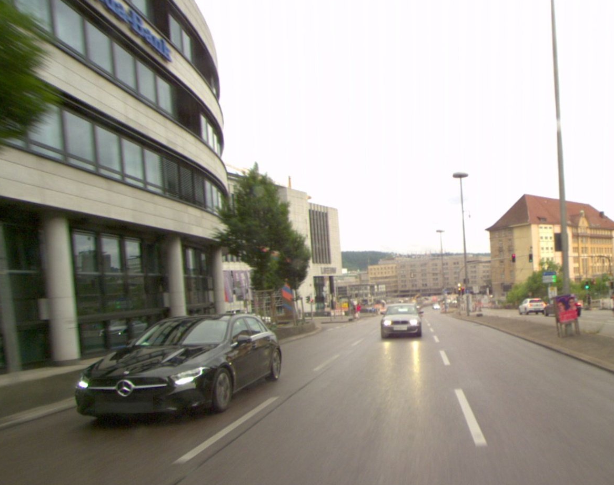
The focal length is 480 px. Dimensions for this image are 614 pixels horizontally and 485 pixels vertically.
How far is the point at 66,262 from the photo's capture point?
18.1 meters

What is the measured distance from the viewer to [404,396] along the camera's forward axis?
7.69 metres

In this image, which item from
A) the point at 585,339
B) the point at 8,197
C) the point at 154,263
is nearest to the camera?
the point at 585,339

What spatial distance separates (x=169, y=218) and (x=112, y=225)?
2.96 m

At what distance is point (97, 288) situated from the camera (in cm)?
2087

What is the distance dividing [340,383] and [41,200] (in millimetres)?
11457

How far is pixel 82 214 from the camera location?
18.3m

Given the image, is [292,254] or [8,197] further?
[292,254]

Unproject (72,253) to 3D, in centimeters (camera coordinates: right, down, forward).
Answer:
(-777, 55, 1977)

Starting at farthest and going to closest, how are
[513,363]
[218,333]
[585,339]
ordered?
[585,339]
[513,363]
[218,333]

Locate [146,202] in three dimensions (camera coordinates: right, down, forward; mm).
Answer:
(-5996, -1461, 22074)

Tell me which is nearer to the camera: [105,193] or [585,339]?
[585,339]

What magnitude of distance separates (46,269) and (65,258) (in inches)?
23.9

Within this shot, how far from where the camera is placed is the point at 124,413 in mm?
6552

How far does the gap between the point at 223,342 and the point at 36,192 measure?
10.3 m

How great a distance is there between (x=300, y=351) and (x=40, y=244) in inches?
341

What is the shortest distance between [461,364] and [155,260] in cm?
1842

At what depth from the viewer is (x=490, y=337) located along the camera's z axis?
17.3 meters

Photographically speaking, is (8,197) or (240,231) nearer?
(8,197)

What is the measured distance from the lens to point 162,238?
2559 cm

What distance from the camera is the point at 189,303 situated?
28.1m

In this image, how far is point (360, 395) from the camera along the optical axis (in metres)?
8.25

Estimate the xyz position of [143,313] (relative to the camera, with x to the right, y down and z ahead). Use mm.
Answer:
(-6648, 3242, 23197)
